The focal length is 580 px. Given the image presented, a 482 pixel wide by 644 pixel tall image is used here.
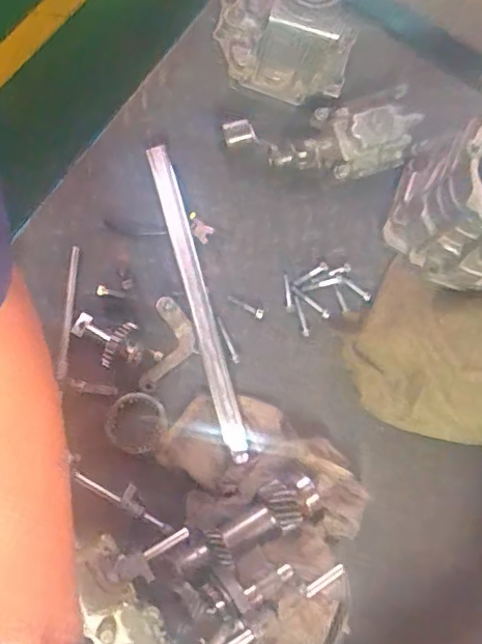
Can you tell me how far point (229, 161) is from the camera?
0.737m

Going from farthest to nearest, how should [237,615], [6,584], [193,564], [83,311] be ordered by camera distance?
1. [83,311]
2. [193,564]
3. [237,615]
4. [6,584]

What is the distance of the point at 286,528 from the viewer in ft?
2.098

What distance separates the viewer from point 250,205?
0.731m

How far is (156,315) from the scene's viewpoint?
0.704m

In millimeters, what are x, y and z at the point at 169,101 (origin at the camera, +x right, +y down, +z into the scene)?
(-98, -302, 753)

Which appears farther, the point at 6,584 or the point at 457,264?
the point at 457,264

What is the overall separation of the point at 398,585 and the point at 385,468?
13.0 centimetres

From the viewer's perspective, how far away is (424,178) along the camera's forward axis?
708mm

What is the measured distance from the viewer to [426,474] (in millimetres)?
715

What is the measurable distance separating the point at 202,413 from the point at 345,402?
0.548ft

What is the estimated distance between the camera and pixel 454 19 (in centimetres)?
80.3

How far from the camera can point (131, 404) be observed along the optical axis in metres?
0.682

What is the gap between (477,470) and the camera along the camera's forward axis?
0.717 meters

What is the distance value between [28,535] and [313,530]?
413 mm

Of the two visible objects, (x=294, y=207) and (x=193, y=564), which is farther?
(x=294, y=207)

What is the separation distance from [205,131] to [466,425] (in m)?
0.471

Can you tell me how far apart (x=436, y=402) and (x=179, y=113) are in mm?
478

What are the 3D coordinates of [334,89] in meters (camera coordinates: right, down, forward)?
(0.118, -0.301, 0.732)

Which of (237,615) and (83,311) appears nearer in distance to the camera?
(237,615)

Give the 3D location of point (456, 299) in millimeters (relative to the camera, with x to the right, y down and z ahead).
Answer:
(251, -31, 712)

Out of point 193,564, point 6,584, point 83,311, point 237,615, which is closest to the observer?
point 6,584

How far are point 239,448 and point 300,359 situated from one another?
0.417 feet
